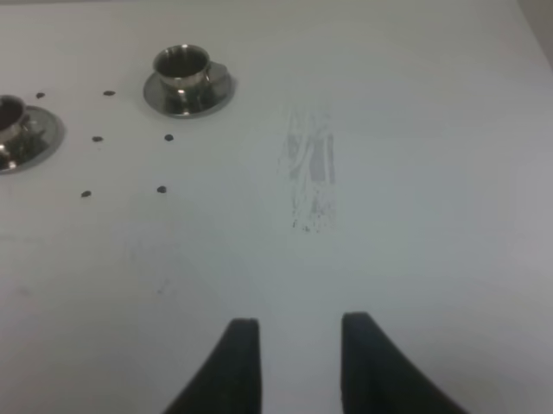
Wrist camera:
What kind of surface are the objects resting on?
They are resting on a smooth, pale white or light grey tabletop.
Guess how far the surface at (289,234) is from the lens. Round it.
44 cm
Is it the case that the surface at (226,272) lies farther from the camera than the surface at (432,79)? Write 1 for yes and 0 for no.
0
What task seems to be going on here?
The open gripper is over the table, perhaps about to handle the cups and saucers, but the exact task isn't clear.
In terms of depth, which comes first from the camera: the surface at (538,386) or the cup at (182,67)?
the surface at (538,386)
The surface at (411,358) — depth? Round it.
36 cm
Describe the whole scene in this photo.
Two shiny metal cups sit on matching metal saucers at the upper left of a pale tabletop, with one partly cut off by the left edge. Several small dark spots or pieces are scattered near them, and there is a grey, streaky patch near the middle of the table. The two dark fingers of a gripper reach in from the bottom.
